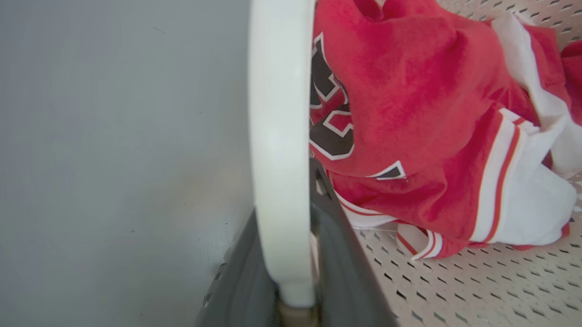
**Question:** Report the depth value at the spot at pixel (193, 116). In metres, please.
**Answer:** 0.341 metres

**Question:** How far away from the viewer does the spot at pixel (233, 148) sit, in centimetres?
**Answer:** 35.1 centimetres

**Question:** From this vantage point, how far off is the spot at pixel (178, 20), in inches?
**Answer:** 12.8 inches

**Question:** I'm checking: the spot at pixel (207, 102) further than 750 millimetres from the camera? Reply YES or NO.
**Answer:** NO

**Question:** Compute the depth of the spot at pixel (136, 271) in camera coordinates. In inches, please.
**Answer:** 11.5 inches

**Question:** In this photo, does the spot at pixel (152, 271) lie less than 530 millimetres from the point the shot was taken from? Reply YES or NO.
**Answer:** YES

